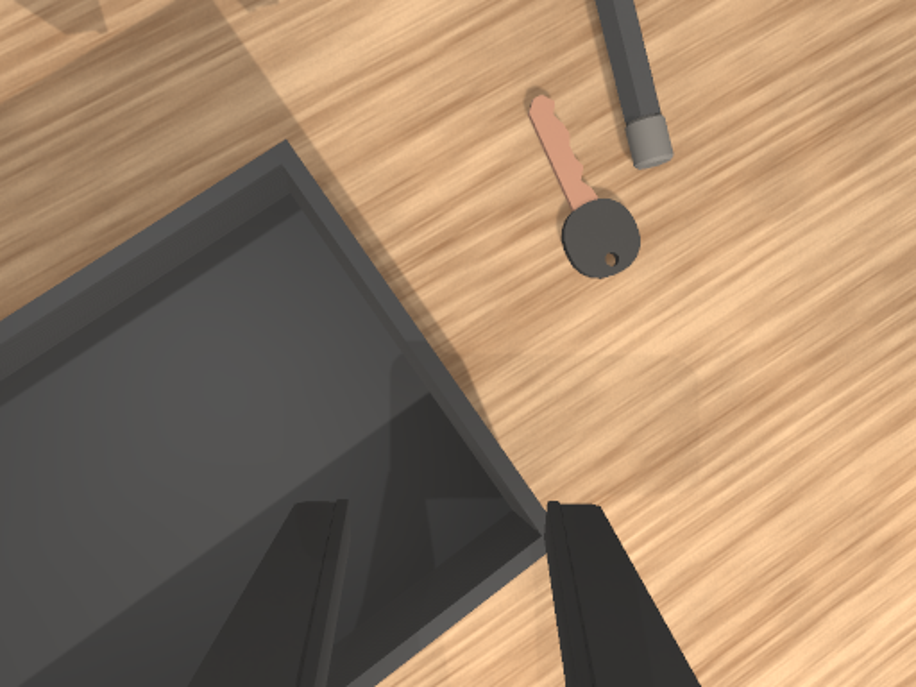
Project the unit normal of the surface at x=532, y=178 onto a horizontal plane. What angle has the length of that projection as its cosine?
90°.

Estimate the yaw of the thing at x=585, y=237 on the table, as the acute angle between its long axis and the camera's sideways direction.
56°.

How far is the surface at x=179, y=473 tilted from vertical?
90°.

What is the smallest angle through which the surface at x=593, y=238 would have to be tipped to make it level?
0°.

